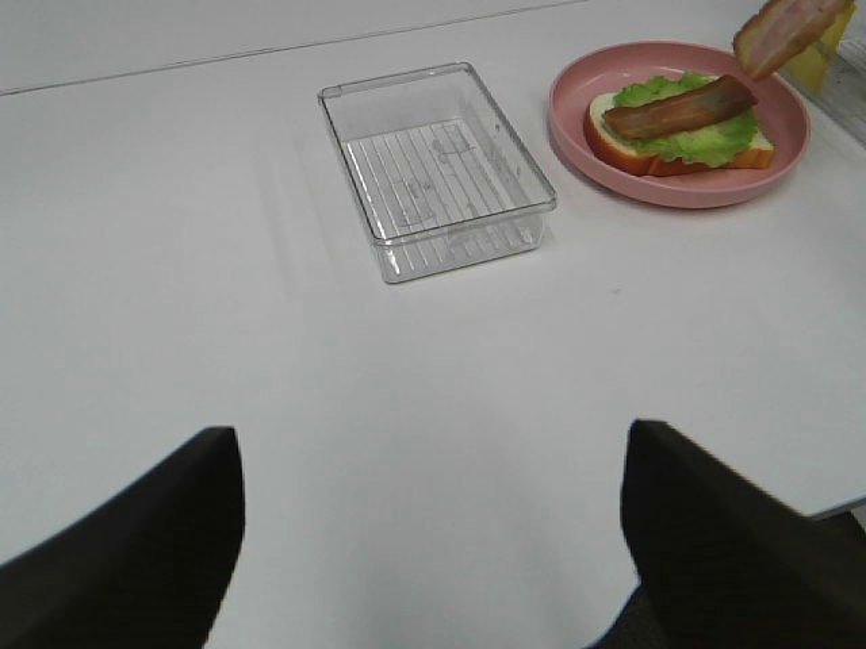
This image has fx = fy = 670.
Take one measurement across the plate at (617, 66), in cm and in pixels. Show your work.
Actual span ≈ 20.5 cm
Edges: (550, 125), (809, 125)
Span in pixels = 809 - 550 = 259 px
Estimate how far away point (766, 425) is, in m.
0.400
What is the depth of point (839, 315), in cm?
45.4
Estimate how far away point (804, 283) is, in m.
0.473
